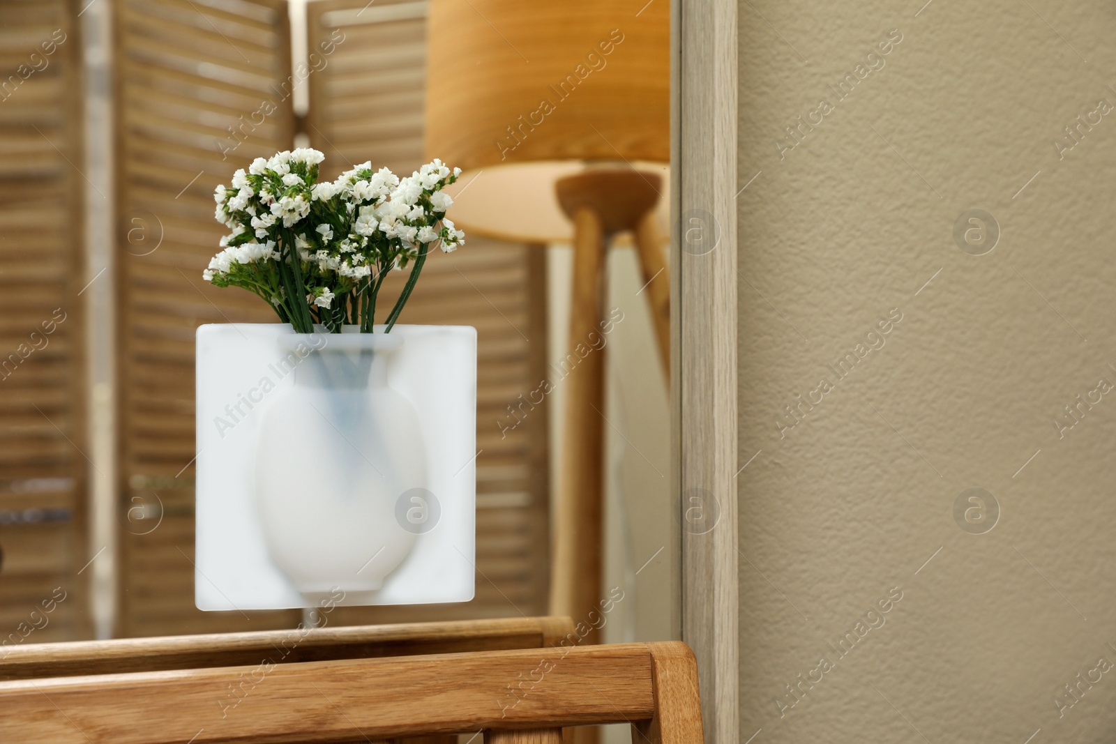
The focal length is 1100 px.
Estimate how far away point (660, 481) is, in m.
0.620
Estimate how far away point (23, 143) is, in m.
0.584
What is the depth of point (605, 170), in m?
0.633
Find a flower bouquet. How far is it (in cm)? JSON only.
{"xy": [329, 236], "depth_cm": 56.1}
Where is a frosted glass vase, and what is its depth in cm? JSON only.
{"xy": [338, 465], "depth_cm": 56.0}
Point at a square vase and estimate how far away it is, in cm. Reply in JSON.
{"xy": [335, 466], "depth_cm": 55.9}
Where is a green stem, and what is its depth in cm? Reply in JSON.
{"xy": [407, 288], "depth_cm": 59.9}
